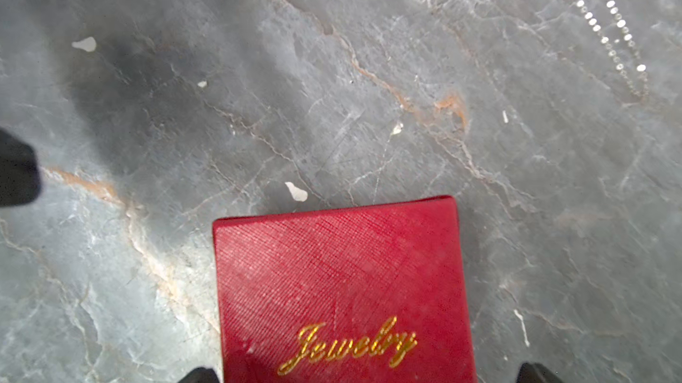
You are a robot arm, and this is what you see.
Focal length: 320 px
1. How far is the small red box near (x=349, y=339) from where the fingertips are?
0.5 inches in a straight line.
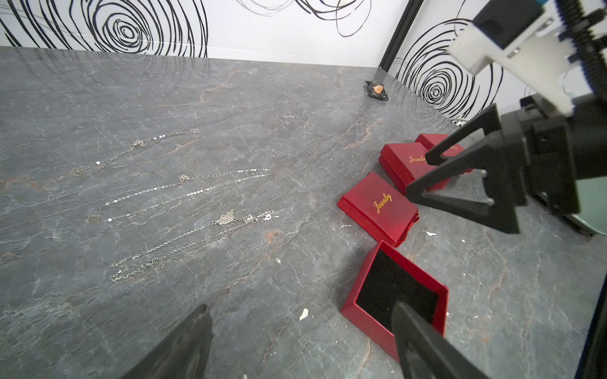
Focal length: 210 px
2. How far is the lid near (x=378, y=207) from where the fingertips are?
8.6 inches in a straight line.
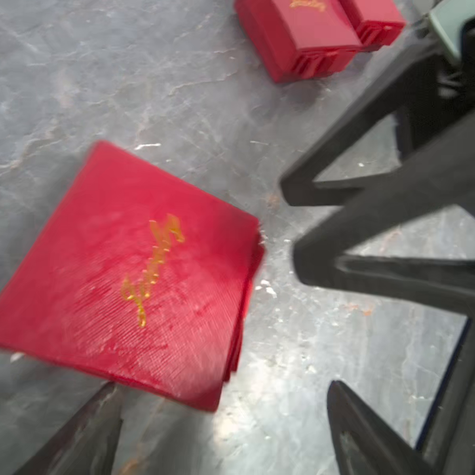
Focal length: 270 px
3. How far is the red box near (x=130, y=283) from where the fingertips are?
2.0 inches in a straight line.
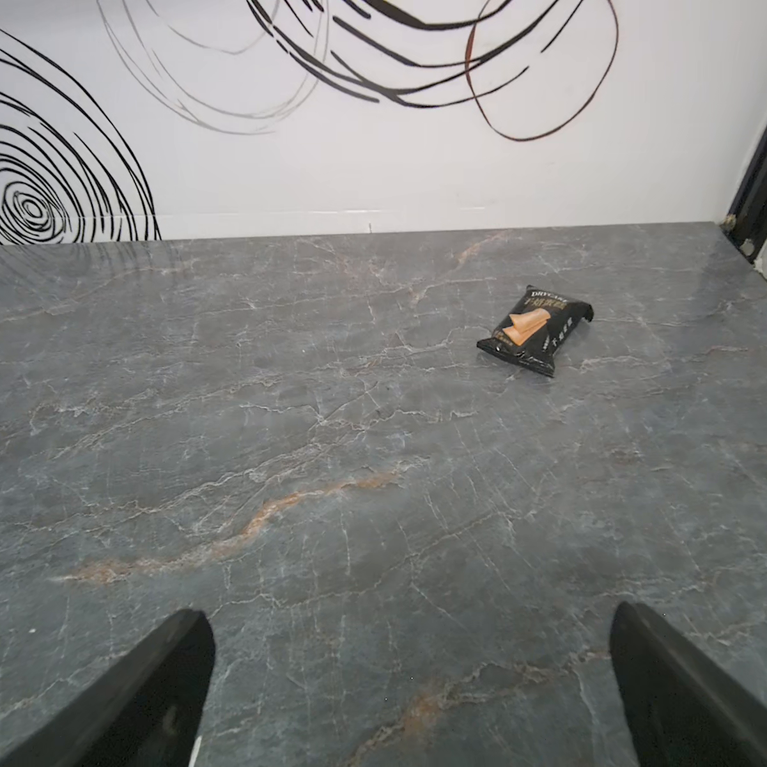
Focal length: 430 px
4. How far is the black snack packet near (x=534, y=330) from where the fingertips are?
8.6 inches in a straight line.
